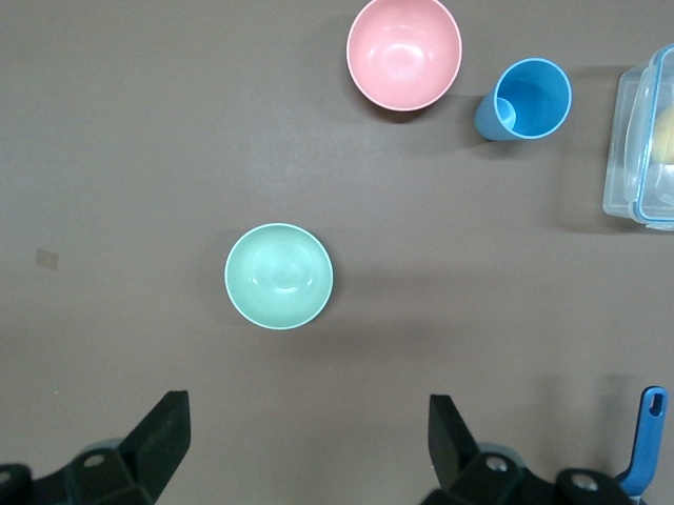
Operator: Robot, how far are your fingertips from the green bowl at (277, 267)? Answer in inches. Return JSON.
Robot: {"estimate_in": 15.4}
